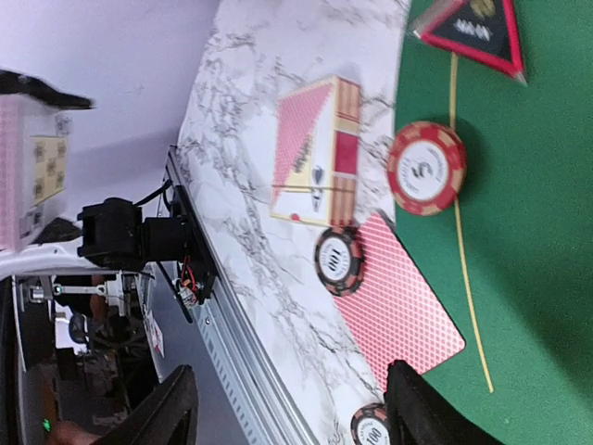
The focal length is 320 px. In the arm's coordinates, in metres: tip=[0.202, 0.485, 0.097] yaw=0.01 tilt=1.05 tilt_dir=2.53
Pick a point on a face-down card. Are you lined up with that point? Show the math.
Face-down card: pixel (398, 306)
Where the gripper would land if lowered straight down: (430, 330)
Gap right in the picture ≈ -0.021 m
Gap up in the picture ≈ 0.011 m
Picture right, in the arm's axes = (cos(yaw), sin(yaw)) = (cos(0.01), sin(0.01)) = (1.000, 0.010)
Picture up, in the arm's axes = (-sin(yaw), cos(yaw)) = (-0.010, 1.000)
Move = gap right × picture right + gap up × picture up = -0.021 × (1.000, 0.010) + 0.011 × (-0.010, 1.000) = (-0.021, 0.011) m
Goal = tip + move = (0.202, 0.485) + (-0.021, 0.011) = (0.181, 0.496) m
Length of the move = √((-0.021)² + 0.011²) = 0.024 m
Lined up (within 0.02 m)? 0.024 ≥ 0.02, so no
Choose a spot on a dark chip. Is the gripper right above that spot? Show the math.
Dark chip: pixel (338, 261)
Where the gripper would land if lowered straight down: (430, 330)
Gap right in the picture ≈ -0.060 m
Gap up in the picture ≈ 0.034 m
Picture right, in the arm's axes = (cos(yaw), sin(yaw)) = (cos(0.01), sin(0.01)) = (1.000, 0.010)
Picture up, in the arm's axes = (-sin(yaw), cos(yaw)) = (-0.010, 1.000)
Move = gap right × picture right + gap up × picture up = -0.060 × (1.000, 0.010) + 0.034 × (-0.010, 1.000) = (-0.060, 0.033) m
Goal = tip + move = (0.202, 0.485) + (-0.060, 0.033) = (0.142, 0.518) m
Length of the move = √((-0.060)² + 0.033²) = 0.068 m
Lined up (within 0.02 m)? 0.068 ≥ 0.02, so no
